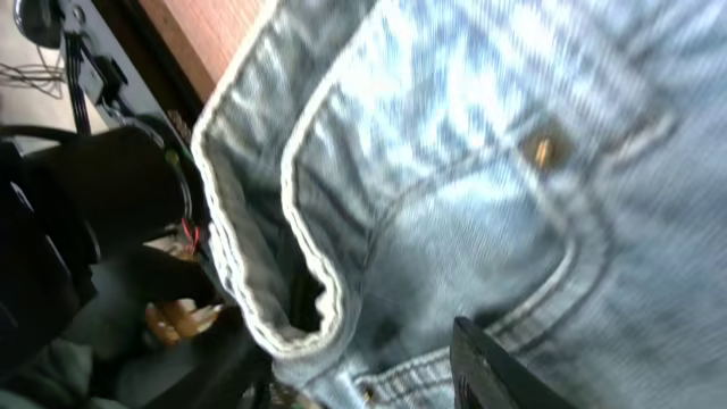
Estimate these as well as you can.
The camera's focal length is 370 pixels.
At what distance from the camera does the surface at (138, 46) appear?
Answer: 20.3 cm
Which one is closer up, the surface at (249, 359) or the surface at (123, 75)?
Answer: the surface at (249, 359)
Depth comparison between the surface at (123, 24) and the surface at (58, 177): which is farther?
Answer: the surface at (123, 24)
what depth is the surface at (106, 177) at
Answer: 17.9 cm
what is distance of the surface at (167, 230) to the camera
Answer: 19.2 cm
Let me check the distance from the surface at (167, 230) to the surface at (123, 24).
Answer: 11.7 cm
